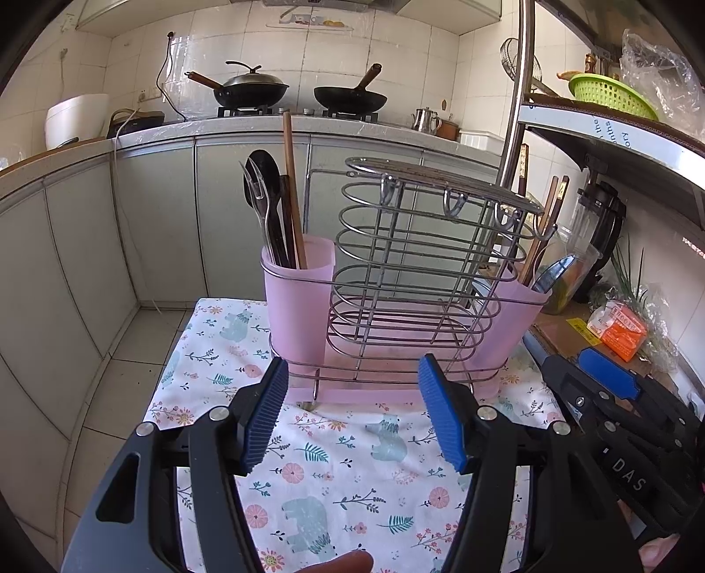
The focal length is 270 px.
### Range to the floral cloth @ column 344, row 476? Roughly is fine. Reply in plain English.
Maybe 207 mm.

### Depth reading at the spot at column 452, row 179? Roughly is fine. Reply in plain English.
Close to 172 mm.

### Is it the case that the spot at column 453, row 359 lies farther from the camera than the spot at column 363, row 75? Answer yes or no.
No.

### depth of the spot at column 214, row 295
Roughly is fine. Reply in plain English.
That's 1009 mm.

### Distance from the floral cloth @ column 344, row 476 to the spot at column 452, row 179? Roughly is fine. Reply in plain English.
It comes to 264 mm.

